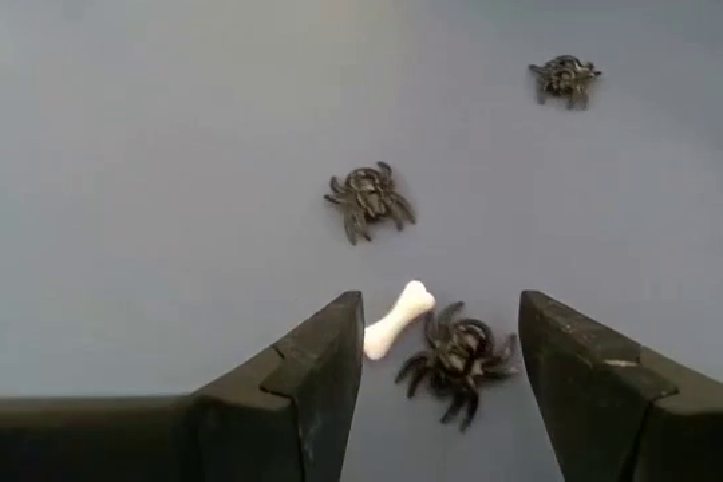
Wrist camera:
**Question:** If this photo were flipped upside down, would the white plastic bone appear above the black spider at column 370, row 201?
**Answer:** Yes.

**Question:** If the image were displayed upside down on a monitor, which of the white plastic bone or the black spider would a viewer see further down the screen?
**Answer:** The black spider.

